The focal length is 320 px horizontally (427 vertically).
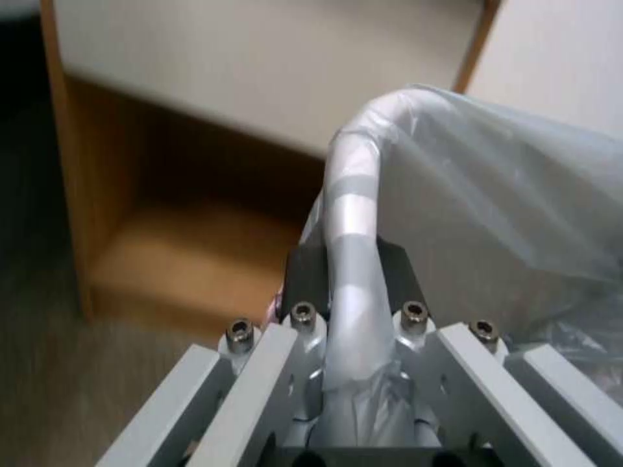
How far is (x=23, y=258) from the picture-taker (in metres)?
0.47

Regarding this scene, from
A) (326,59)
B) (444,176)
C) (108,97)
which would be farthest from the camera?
(108,97)

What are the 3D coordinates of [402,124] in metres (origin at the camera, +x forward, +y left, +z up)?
(0.121, -0.034, 0.031)

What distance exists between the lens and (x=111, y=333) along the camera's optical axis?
44.1cm

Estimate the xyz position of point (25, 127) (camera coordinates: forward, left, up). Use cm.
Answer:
(43.5, 39.8, 11.0)

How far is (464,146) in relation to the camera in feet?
0.42

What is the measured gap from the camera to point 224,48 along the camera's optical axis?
284 mm

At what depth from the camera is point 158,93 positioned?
0.30m

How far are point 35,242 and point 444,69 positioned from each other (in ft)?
1.98

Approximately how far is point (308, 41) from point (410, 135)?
19.2 centimetres

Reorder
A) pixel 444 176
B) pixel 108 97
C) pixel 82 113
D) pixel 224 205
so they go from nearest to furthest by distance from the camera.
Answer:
pixel 444 176 → pixel 82 113 → pixel 108 97 → pixel 224 205

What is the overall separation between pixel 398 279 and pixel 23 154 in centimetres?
56.3

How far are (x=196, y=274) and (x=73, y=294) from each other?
0.593 feet

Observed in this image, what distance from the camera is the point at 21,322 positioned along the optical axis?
0.41 m

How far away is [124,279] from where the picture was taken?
426 millimetres

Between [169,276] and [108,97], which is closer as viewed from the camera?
[108,97]

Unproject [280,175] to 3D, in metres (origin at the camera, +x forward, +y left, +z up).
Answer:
(0.662, 0.066, 0.090)

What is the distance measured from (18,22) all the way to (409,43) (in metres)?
0.38

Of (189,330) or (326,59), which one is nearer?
(326,59)

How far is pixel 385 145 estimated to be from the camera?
0.12 metres

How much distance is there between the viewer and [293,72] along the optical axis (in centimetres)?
29.4

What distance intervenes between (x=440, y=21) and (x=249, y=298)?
35.7 cm

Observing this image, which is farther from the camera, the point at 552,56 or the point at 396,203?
the point at 552,56
